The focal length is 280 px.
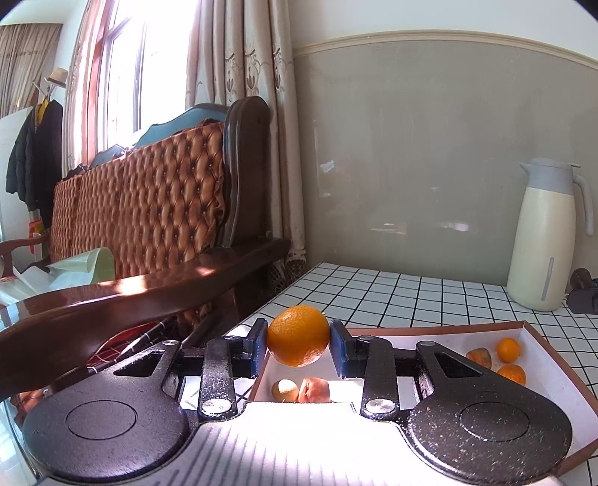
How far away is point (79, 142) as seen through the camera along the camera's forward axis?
4.053 ft

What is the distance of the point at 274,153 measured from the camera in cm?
63.6

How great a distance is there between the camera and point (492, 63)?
1.269 ft

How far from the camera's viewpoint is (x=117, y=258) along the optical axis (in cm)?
74.7

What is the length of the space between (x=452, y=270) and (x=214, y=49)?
840 millimetres

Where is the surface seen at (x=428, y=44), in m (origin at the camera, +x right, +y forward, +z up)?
(0.292, 0.443, 0.484)

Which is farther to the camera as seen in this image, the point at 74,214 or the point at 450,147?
the point at 74,214

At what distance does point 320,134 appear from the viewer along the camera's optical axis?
63.1cm

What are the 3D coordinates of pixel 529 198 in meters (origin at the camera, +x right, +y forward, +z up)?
(0.413, 0.366, 0.107)

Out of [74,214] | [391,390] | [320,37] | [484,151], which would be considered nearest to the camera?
[391,390]

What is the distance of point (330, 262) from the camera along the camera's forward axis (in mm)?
710

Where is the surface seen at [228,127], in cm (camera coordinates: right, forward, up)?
(-15.0, 53.8, 27.9)

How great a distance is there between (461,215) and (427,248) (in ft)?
0.350

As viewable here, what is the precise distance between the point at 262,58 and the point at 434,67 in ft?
1.358

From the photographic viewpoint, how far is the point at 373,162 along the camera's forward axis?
1.943ft

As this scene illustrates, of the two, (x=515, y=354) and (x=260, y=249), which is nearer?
(x=515, y=354)

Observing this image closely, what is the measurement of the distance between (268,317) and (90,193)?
1.017 meters

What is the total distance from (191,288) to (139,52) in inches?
56.52

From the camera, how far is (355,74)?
0.546 meters

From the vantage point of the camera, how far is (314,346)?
5.20 inches

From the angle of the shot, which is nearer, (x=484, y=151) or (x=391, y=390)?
(x=391, y=390)

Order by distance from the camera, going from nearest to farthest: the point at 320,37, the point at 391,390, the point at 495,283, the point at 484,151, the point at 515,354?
the point at 391,390 → the point at 515,354 → the point at 484,151 → the point at 495,283 → the point at 320,37

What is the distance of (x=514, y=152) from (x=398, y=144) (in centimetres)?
26.9
